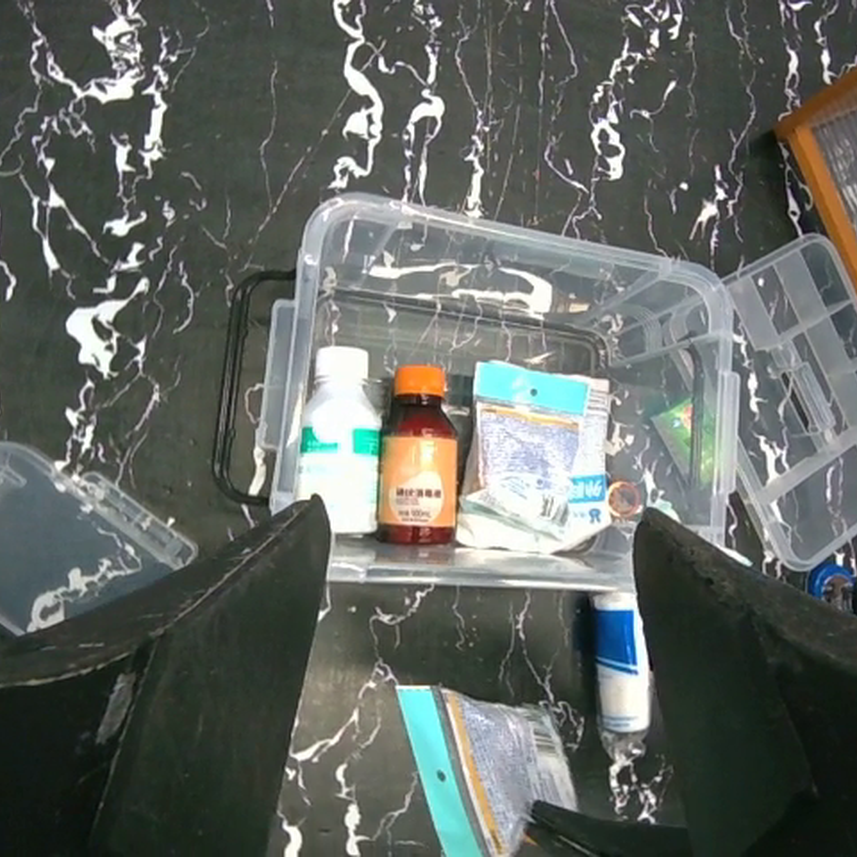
Input: Relative to the flat packet located at x=534, y=456, where is the white bottle located at x=341, y=461 along the camera's left/right, up/down and forward/back axes?
[A] right: 4 inches / down: 0 inches / back: 2 inches
[B] left: 4 inches / down: 0 inches / back: 2 inches
Output: [B]
Input: To line up with the orange cap located at x=420, y=381, does the gripper go right or left?
[A] left
[B] right
Output: [A]
Input: Would the gripper's fingertips be short of the orange cap located at x=420, y=381 after a 10 inches push forward?
[A] No
[B] Yes
Output: [A]
